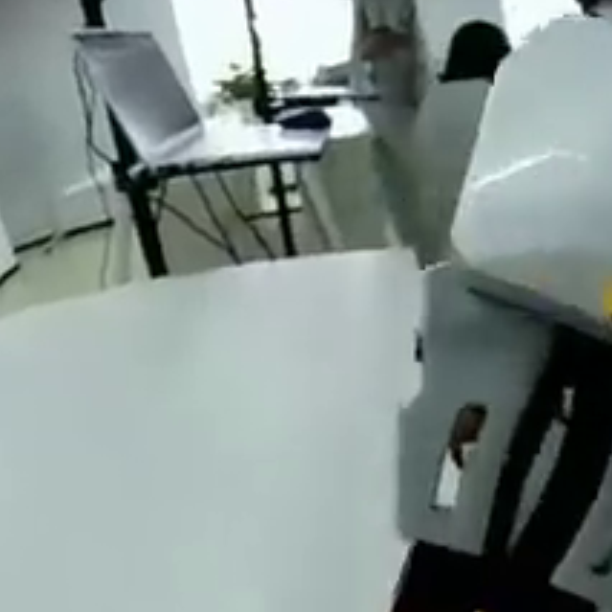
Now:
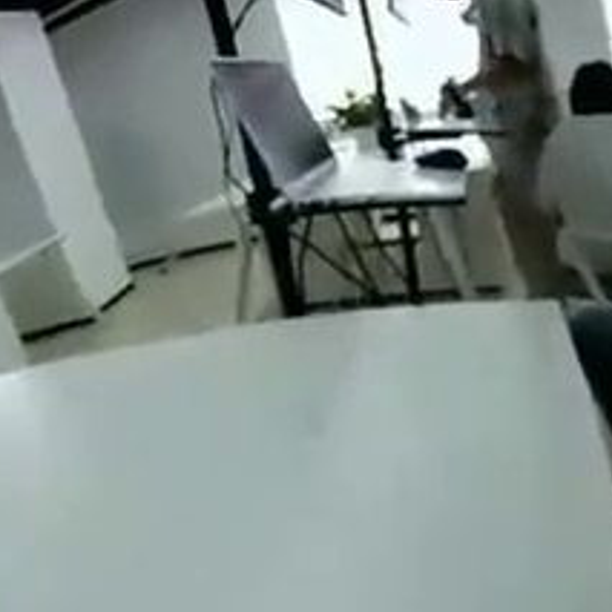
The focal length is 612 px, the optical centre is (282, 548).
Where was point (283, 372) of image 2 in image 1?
[134, 329]
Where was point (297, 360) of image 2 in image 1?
[161, 321]
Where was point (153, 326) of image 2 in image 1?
[36, 306]
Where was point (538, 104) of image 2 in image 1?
[412, 70]
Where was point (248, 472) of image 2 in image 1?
[92, 424]
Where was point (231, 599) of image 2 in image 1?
[67, 542]
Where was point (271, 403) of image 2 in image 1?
[120, 359]
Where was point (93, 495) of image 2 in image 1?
out of view
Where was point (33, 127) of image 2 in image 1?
out of view
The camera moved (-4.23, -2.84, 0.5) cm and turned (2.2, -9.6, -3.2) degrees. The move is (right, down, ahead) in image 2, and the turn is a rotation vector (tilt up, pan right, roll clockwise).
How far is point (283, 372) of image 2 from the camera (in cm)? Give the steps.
Same point in image 1: (134, 329)
Lens distortion: too large to triangulate
Estimated depth: about 65.7 cm
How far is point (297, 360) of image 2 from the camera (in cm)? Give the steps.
Same point in image 1: (161, 321)
Lens distortion: too large to triangulate
Estimated depth: about 67.4 cm
